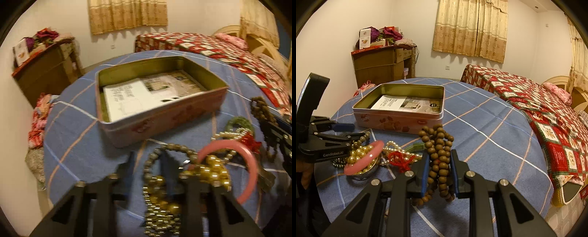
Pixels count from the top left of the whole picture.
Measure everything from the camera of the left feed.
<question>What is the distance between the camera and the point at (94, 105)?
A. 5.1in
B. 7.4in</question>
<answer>B</answer>
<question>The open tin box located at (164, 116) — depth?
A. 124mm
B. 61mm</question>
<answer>A</answer>
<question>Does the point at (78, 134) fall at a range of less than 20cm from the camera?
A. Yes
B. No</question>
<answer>A</answer>
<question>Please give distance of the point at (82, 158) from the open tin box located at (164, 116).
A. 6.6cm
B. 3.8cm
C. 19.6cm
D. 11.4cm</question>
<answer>D</answer>
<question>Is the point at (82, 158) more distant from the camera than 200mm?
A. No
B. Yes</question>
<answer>A</answer>
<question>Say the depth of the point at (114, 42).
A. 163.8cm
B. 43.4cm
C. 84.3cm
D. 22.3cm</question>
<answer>A</answer>
